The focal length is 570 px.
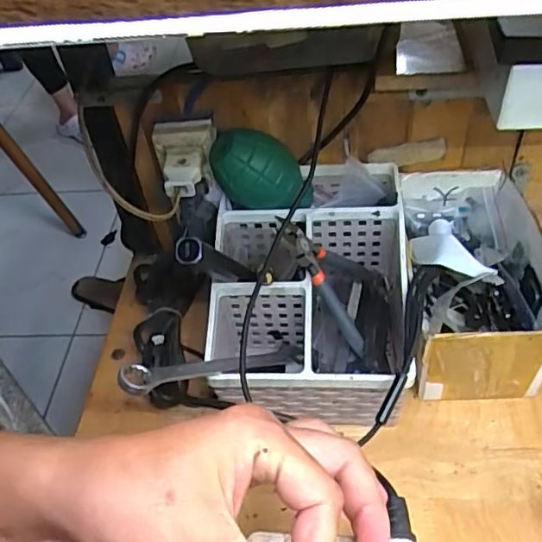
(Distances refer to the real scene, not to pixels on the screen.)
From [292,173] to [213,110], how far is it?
0.270ft

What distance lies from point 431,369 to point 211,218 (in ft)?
0.727

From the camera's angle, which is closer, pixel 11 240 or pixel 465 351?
pixel 465 351

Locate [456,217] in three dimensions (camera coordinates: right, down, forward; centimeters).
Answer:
(16.9, -4.9, 51.7)

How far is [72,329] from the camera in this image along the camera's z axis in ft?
4.853

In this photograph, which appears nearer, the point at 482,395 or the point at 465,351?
the point at 465,351

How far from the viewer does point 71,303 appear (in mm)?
1529

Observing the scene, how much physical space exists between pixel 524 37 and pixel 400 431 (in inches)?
11.28

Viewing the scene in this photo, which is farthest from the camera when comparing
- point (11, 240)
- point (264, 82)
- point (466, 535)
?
point (11, 240)

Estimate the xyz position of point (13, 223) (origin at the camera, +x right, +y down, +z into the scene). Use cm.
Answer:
(-81.0, -14.8, 178.4)

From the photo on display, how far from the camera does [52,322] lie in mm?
1502

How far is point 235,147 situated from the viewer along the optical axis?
434mm

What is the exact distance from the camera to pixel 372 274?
507mm

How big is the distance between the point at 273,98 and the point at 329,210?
3.87 inches

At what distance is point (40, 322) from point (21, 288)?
0.557 feet

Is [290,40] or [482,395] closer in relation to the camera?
[290,40]

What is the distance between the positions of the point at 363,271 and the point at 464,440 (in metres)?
0.162

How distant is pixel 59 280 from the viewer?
156.9cm

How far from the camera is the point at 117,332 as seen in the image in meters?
0.532

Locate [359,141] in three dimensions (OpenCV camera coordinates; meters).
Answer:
(0.075, -0.110, 0.484)

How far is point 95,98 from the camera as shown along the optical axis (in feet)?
1.521

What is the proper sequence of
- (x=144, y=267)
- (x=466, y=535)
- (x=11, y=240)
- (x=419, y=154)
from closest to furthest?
(x=466, y=535) < (x=419, y=154) < (x=144, y=267) < (x=11, y=240)

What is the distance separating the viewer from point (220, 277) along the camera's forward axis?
42.7 centimetres
